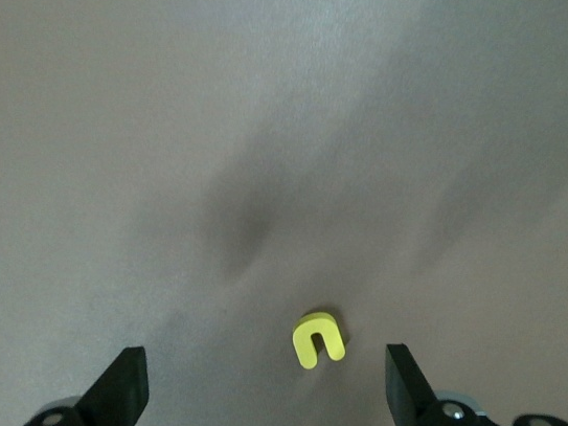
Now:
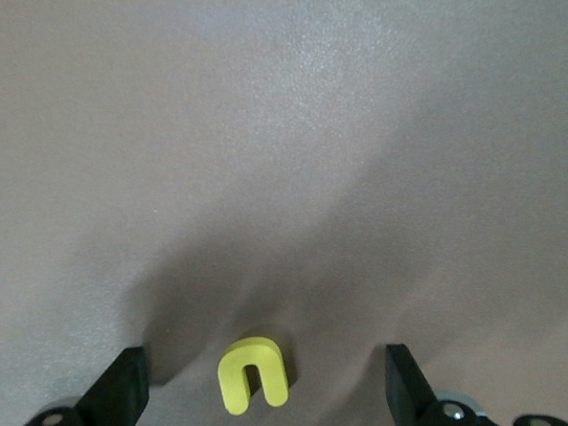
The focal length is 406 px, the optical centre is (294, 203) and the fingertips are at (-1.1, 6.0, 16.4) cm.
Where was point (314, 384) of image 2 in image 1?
[362, 342]
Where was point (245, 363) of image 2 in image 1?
[312, 332]
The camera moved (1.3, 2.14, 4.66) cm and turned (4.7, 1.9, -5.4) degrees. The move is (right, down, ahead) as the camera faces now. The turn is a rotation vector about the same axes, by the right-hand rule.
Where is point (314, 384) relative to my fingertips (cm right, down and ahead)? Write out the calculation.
Same point in image 1: (362, 342)
Lens distortion: small
Corrected for the turn = (362, 342) rotated by (-4.7, -1.9, 5.4) degrees = (335, 385)
Shift in x = 335 − 314 = 21 px
Pixels from centre = 335 − 294 = 41 px
Depth = (focal length × move right − pixels from centre × move ahead) / shift = (406 × 1.3 − 41 × 4.66) / 21 = (527.8 − 191.06) / 21 = 336.74 / 21 = 16.0 cm
Right of the camera = (x − centre x) × depth / focal length = (314 − 294) × 16.0 / 406 = 0.8 cm
Down from the camera = (y − centre y) × depth / focal length = (384 − 203) × 16.0 / 406 = 7.1 cm
Offset = (right, down, depth) − fingertips = (0.8, 7.1, 16.0) − (-1.1, 6.0, 16.4) = (1.9, 1.1, -0.4) cm
Would closing now pinch that exact spot? maybe
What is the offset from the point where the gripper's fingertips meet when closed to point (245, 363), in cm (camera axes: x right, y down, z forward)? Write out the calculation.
Same point in image 1: (312, 332)
Lens distortion: small
Corrected for the turn = (312, 332) rotated by (-4.7, -1.9, 5.4) degrees = (285, 370)
Shift in x = 285 − 245 = 40 px
Pixels from centre = 285 − 294 = -9 px
Depth = (focal length × move right − pixels from centre × move ahead) / shift = (406 × 1.3 − (-9) × 4.66) / 40 = (527.8 − (-41.94)) / 40 = 569.74 / 40 = 14.2 cm
Right of the camera = (x − centre x) × depth / focal length = (245 − 294) × 14.2 / 406 = -1.7 cm
Down from the camera = (y − centre y) × depth / focal length = (363 − 203) × 14.2 / 406 = 5.6 cm
Offset = (right, down, depth) − fingertips = (-1.7, 5.6, 14.2) − (-1.1, 6.0, 16.4) = (-0.6, -0.4, -2.2) cm
Would closing now pinch that exact spot? yes
